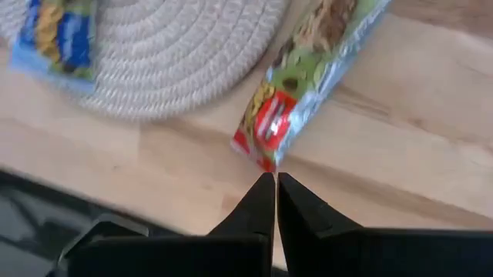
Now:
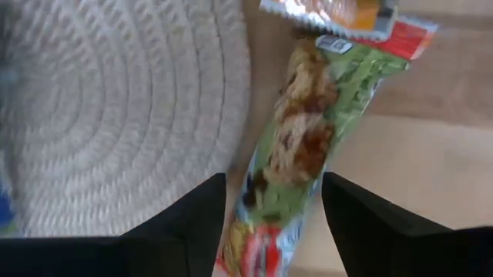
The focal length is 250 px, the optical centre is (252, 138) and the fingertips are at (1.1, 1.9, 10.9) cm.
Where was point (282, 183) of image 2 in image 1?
[305, 47]
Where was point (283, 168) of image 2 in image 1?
[309, 33]
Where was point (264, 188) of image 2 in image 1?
[290, 49]
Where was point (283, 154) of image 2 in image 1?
[312, 20]
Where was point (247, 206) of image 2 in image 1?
[274, 66]
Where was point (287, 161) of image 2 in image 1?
[314, 26]
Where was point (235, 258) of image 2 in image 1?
[252, 113]
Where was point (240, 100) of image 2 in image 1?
out of view
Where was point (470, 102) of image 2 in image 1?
out of view
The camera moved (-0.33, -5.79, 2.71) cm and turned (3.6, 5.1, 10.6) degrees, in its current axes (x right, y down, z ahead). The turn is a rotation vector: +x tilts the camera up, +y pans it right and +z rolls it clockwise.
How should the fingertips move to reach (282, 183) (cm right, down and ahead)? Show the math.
In image 1: (305, 47)
Lens distortion: small
Without the rotation = (305, 47) rotated by (-3.6, -5.1, -10.6) degrees = (266, 59)
Disparity in y = 59 − 183 = -124 px
Pixels from centre = 59 − 138 = -79 px
Depth = (focal length × move down − pixels from centre × move ahead) / disparity = (250 × (-5.79) − (-79) × 2.71) / (-124) = (-1447.5 − (-214.09)) / (-124) = -1233.41 / (-124) = 9.9 cm
Right of the camera = (x − centre x) × depth / focal length = (282 − 252) × 9.9 / 250 = 1.2 cm
Down from the camera = (y − centre y) × depth / focal length = (183 − 138) × 9.9 / 250 = 1.8 cm
Offset = (right, down, depth) − fingertips = (1.2, 1.8, 9.9) − (1.1, 1.9, 10.9) = (0.1, -0.1, -1.0) cm
Between the fingers? yes
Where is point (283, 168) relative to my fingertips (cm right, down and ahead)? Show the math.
In image 1: (309, 33)
Lens distortion: small
Without the rotation = (309, 33) rotated by (-3.6, -5.1, -10.6) degrees = (267, 46)
Disparity in y = 46 − 168 = -122 px
Pixels from centre = 46 − 138 = -92 px
Depth = (focal length × move down − pixels from centre × move ahead) / disparity = (250 × (-5.79) − (-92) × 2.71) / (-122) = (-1447.5 − (-249.32)) / (-122) = -1198.18 / (-122) = 9.8 cm
Right of the camera = (x − centre x) × depth / focal length = (283 − 252) × 9.8 / 250 = 1.2 cm
Down from the camera = (y − centre y) × depth / focal length = (168 − 138) × 9.8 / 250 = 1.2 cm
Offset = (right, down, depth) − fingertips = (1.2, 1.2, 9.8) − (1.1, 1.9, 10.9) = (0.1, -0.7, -1.1) cm
Between the fingers? yes
